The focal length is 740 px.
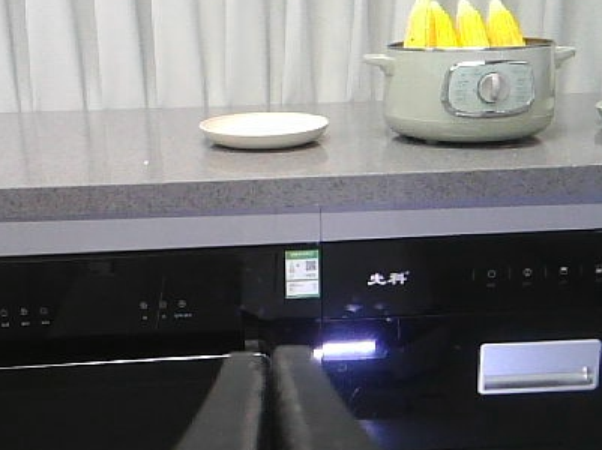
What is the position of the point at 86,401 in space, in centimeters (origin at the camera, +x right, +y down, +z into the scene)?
(-28.1, 23.1, 97.0)

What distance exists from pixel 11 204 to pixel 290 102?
74.0 centimetres

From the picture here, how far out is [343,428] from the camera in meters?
0.093

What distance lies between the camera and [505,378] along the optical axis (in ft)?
3.375

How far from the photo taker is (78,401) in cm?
96.9

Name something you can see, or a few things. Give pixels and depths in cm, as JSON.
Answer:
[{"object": "corn", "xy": [460, 23], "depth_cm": 117.6}, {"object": "pale green pot", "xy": [469, 93], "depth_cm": 99.8}]

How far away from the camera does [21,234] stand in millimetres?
902

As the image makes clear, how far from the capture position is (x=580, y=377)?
3.404ft

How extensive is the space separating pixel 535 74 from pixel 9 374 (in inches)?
30.99

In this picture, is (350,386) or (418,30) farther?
(418,30)

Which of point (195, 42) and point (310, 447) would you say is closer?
point (310, 447)

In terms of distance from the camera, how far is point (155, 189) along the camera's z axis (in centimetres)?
89.7

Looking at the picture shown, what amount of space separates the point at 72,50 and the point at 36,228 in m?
0.666

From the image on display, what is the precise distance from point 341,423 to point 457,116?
3.136ft

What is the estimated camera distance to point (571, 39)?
153.1 centimetres

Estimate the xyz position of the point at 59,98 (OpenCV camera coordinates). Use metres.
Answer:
(-0.485, -0.255, 1.478)

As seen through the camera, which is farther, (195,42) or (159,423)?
(195,42)

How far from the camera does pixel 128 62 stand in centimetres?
146.1
